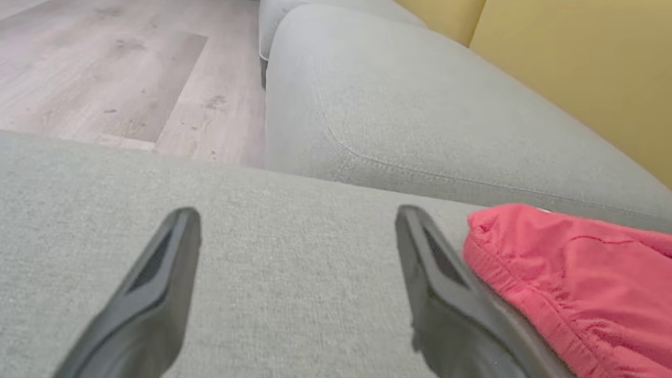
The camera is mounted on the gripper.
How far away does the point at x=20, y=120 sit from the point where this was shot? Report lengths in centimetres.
approx. 111.4 cm
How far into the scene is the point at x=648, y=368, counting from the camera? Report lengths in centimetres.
approx. 23.4 cm
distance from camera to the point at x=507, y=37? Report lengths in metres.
approx. 1.426 m
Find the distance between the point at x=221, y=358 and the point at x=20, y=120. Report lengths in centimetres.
approx. 116.0 cm
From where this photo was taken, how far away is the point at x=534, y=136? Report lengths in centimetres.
approx. 73.8 cm
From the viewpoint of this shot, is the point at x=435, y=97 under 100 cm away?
yes
